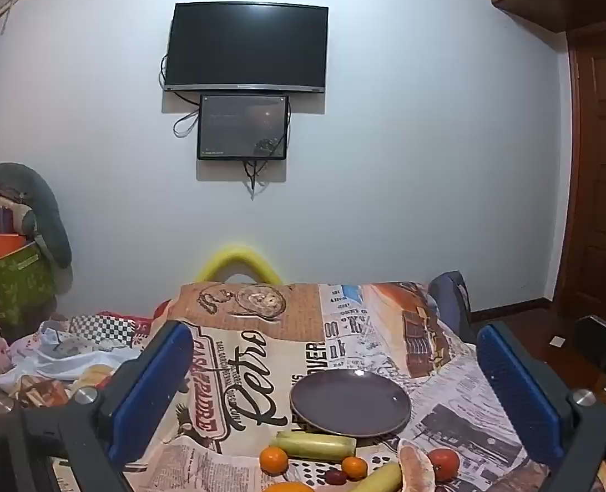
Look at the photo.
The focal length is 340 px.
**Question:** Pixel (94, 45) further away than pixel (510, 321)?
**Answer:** No

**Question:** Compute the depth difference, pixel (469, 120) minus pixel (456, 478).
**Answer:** 129 centimeters

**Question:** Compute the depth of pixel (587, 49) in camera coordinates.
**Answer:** 136 centimeters

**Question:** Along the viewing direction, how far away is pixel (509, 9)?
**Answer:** 147 centimeters

